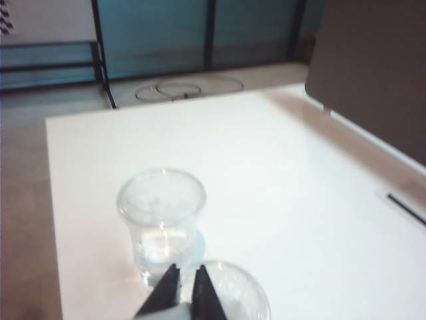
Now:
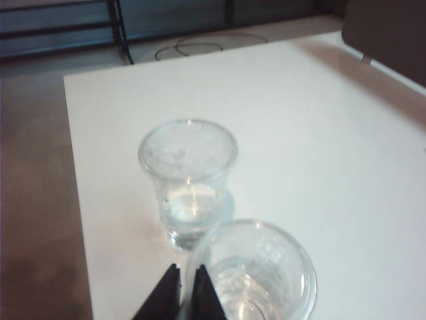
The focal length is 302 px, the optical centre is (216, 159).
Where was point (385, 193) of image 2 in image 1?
[340, 233]
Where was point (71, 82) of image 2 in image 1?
[53, 125]
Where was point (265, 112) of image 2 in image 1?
[236, 157]
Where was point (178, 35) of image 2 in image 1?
[158, 76]
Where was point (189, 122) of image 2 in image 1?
[164, 172]
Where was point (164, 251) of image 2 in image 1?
[137, 291]
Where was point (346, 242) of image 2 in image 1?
[305, 280]
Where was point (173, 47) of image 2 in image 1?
[153, 87]
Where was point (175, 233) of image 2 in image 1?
[148, 274]
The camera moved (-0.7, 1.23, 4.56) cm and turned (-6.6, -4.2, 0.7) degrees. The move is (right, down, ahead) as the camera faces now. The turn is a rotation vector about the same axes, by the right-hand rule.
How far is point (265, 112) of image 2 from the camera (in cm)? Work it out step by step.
In image 1: (236, 157)
Lens distortion: small
With the camera's turn undone = (236, 157) rotated by (6.6, 4.2, -0.7) degrees = (258, 121)
Shift in y = 121 - 112 = 9 px, too small to triangulate
Depth by eye ≈ 60.3 cm
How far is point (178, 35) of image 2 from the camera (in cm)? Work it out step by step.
In image 1: (158, 76)
Lens distortion: small
With the camera's turn undone = (158, 76) rotated by (6.6, 4.2, -0.7) degrees = (178, 39)
Shift in y = 39 - 35 = 4 px, too small to triangulate
Depth by eye ≈ 269.0 cm
